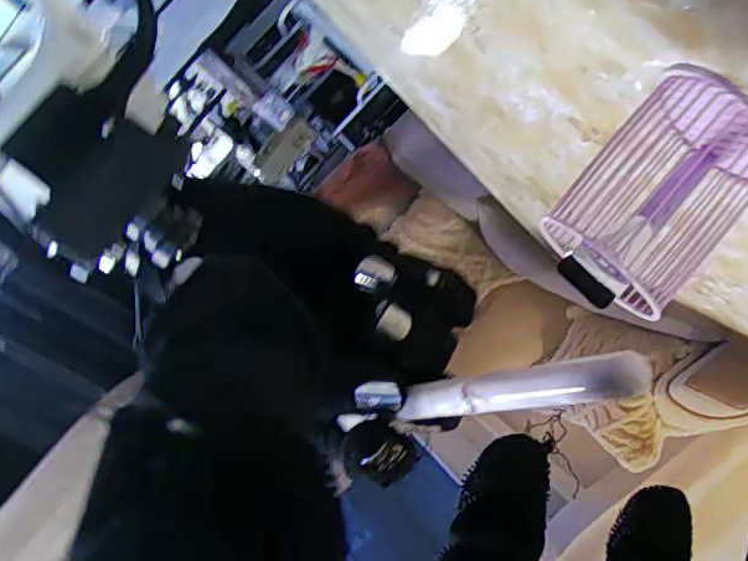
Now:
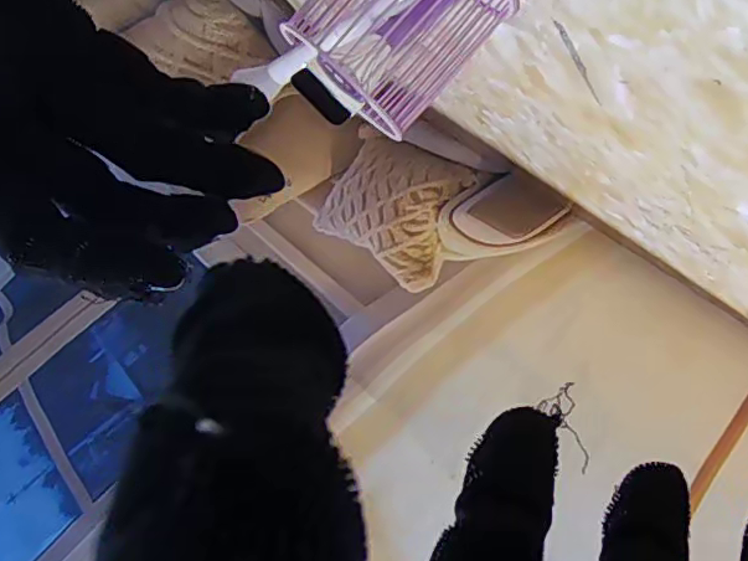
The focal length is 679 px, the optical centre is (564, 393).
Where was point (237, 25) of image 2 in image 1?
[457, 229]
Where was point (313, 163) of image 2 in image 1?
[523, 343]
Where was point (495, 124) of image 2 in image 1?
[718, 294]
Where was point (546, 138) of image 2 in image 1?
out of view
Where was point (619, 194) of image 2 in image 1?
out of view
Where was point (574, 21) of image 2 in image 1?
out of view
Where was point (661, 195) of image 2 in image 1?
out of view
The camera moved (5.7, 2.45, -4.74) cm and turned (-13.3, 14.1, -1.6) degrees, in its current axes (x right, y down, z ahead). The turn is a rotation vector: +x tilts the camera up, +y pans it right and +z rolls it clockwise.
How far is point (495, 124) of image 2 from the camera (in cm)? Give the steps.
In image 1: (718, 294)
Lens distortion: small
Without the rotation = (718, 294) rotated by (13.3, -14.1, 1.6) degrees = (557, 131)
Parallax in x = 557 − 495 = 62 px
Pixels from centre = 557 − 564 = -7 px
Depth = (focal length × move right − pixels from centre × move ahead) / parallax = (679 × 5.7 − (-7) × (-4.74)) / 62 = (3870.3 − 33.18) / 62 = 3837.12 / 62 = 61.9 cm
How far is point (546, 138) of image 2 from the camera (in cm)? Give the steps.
In image 1: out of view, so can't triangulate
Estimated depth ≈ 53.5 cm
